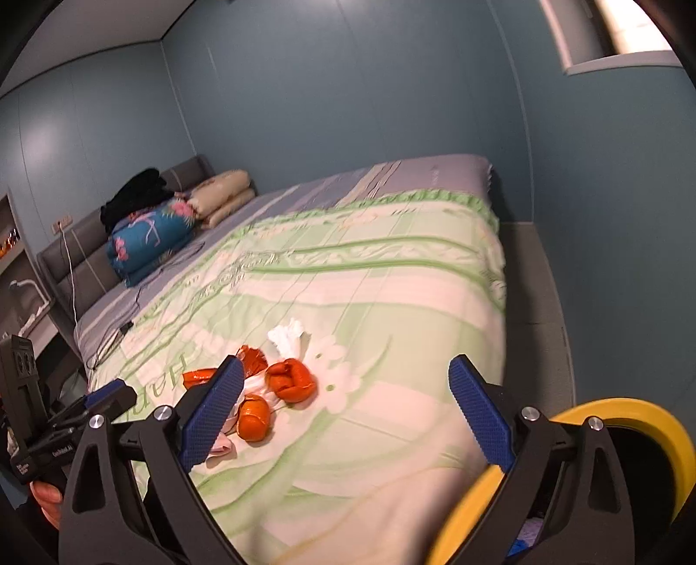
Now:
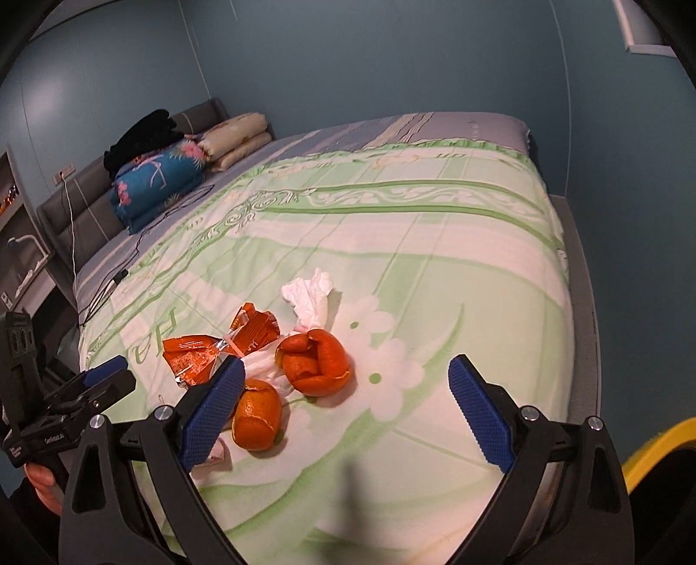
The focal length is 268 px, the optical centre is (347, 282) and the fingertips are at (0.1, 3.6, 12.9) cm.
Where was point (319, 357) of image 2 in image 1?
[292, 375]
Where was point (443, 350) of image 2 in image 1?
[375, 366]
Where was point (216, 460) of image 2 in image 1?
[226, 451]
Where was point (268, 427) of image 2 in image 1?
[262, 422]
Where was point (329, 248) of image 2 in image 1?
[303, 302]
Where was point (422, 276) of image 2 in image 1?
[365, 318]
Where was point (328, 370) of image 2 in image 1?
[298, 383]
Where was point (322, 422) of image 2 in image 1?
[297, 418]
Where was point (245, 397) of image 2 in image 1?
[245, 405]
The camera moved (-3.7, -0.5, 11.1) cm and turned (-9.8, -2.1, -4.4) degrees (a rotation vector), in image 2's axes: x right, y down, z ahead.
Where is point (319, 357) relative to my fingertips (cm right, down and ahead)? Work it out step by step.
Match in image 1: (292, 375)
Lens distortion: too large to triangulate
Estimated depth ≈ 19.6 cm
Right of the camera = (x - centre x) · depth / focal length = (319 - 347) · 19.6 / 268 = -2.0 cm
Down from the camera = (y - centre y) · depth / focal length = (357 - 282) · 19.6 / 268 = 5.5 cm
From the fingertips = (right, down, depth) - fingertips = (-2.0, 5.5, 19.6) - (0.1, 3.6, 12.9) = (-2.1, 1.9, 6.7) cm
Would the fingertips close on that exact spot? no
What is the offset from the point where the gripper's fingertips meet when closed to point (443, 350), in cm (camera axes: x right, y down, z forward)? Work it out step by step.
Match in image 1: (375, 366)
Lens distortion: too large to triangulate
Estimated depth ≈ 19.2 cm
Right of the camera ≈ 7.4 cm
Down from the camera ≈ 5.2 cm
From the fingertips = (right, down, depth) - fingertips = (7.4, 5.2, 19.2) - (0.1, 3.6, 12.9) = (7.3, 1.6, 6.3) cm
Would the fingertips close on that exact spot? no
